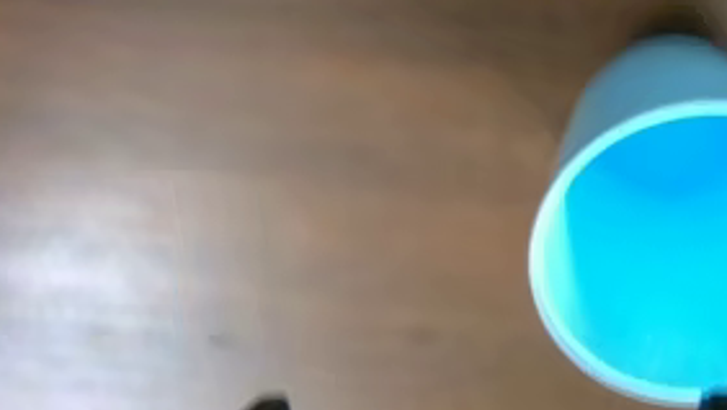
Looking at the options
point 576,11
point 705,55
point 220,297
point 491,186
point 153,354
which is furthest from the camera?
point 153,354

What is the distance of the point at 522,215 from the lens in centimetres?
28.6

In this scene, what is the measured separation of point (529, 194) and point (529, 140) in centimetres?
2.0

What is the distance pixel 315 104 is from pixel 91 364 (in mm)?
157

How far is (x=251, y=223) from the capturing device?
31.7cm

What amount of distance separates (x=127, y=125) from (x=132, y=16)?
40mm

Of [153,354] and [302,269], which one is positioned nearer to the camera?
[302,269]

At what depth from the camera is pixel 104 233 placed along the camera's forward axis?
33.6 cm

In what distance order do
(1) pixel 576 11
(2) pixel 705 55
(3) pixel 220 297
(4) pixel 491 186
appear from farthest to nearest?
(3) pixel 220 297, (4) pixel 491 186, (1) pixel 576 11, (2) pixel 705 55

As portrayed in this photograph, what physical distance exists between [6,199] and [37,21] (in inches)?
2.93

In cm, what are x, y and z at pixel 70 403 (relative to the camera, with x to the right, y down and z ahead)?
(-11.9, 8.2, 38.1)

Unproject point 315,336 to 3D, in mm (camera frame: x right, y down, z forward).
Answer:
(-16, 50, 333)

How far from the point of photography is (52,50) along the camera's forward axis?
305 millimetres

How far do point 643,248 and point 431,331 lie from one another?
10.1 centimetres

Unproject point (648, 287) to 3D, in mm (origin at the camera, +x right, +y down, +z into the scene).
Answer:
(80, 23, 226)

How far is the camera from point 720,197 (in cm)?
25.0

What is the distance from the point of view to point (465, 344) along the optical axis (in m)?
0.32

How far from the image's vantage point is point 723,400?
0.281ft

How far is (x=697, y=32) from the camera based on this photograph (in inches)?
9.49

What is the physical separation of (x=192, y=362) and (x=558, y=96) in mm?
185

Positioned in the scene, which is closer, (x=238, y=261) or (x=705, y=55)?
(x=705, y=55)

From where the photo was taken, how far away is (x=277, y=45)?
28.2cm

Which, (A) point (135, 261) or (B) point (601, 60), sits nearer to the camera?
(B) point (601, 60)
